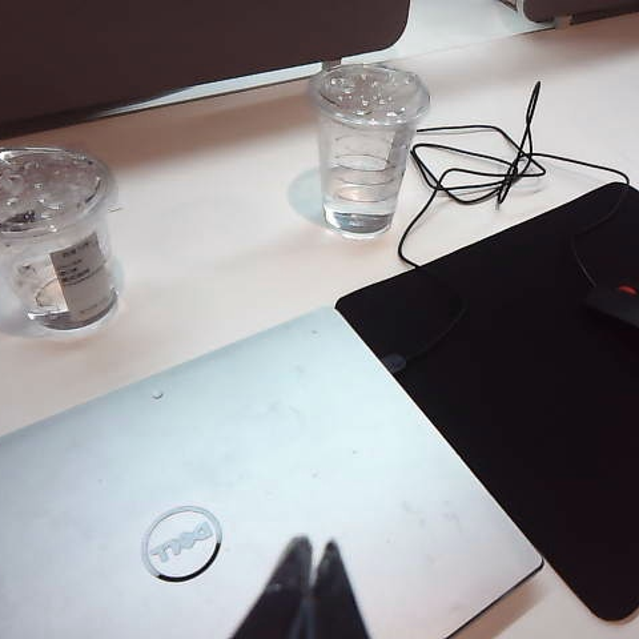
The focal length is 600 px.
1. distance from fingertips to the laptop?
275 millimeters
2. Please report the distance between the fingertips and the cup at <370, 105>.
419 millimeters
